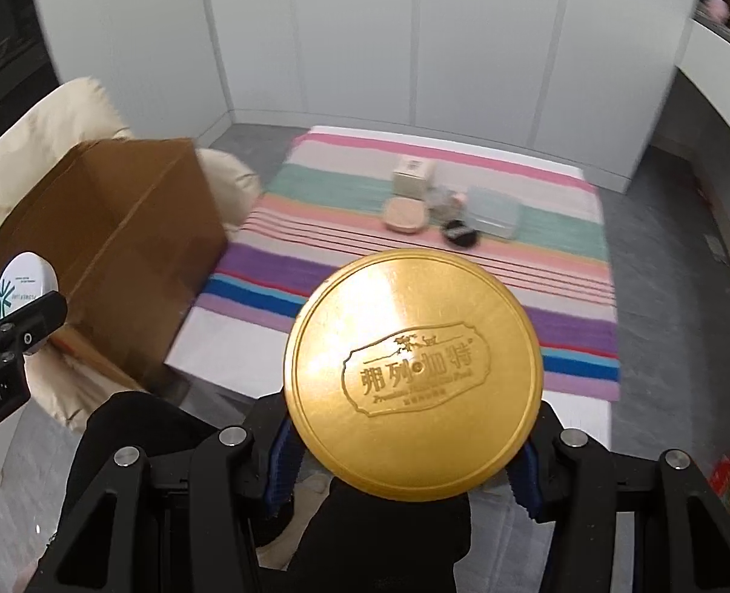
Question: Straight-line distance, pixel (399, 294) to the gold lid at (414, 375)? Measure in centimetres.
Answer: 1.9 cm.

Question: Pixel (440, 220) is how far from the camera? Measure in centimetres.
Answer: 53.9 cm.

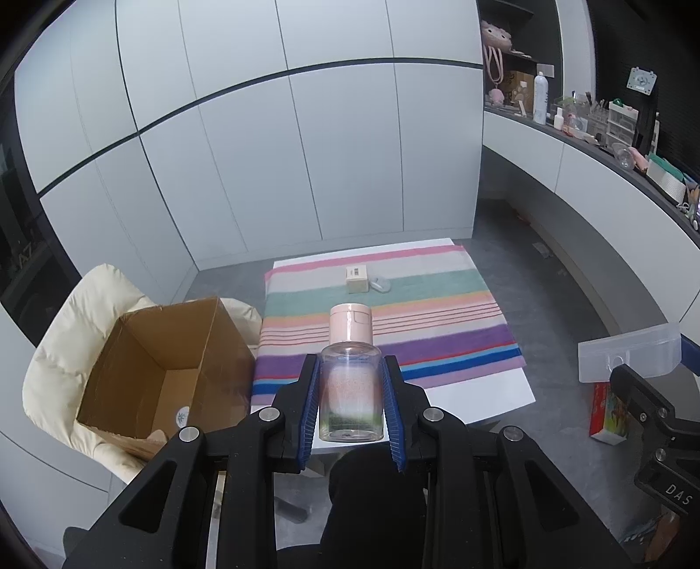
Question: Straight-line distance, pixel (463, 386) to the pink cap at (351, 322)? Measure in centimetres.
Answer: 42.8 cm.

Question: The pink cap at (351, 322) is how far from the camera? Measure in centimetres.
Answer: 11.9 cm.

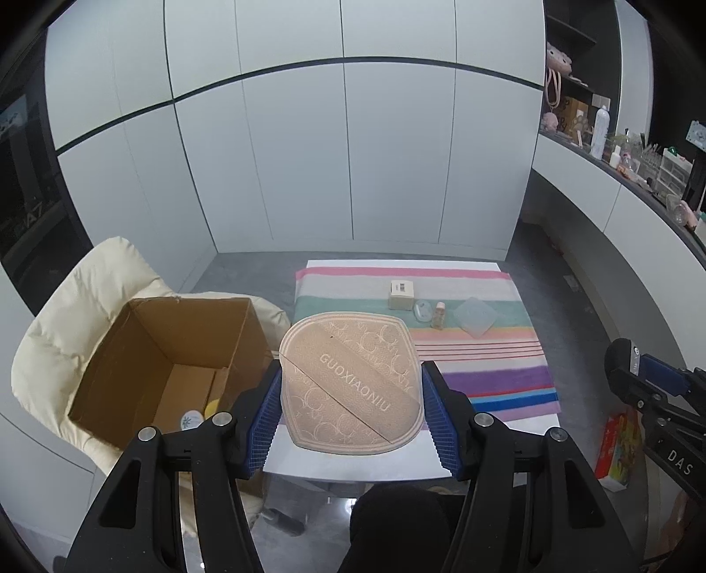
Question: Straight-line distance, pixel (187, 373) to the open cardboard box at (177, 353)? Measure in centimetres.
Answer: 5.5 cm.

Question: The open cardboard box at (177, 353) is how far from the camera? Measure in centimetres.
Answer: 51.6 cm.

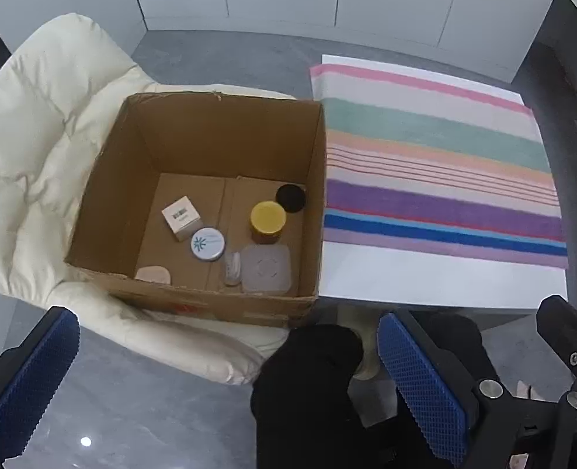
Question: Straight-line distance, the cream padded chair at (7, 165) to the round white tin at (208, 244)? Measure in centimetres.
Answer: 36.6 cm.

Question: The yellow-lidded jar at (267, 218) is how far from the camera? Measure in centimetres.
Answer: 56.9 cm.

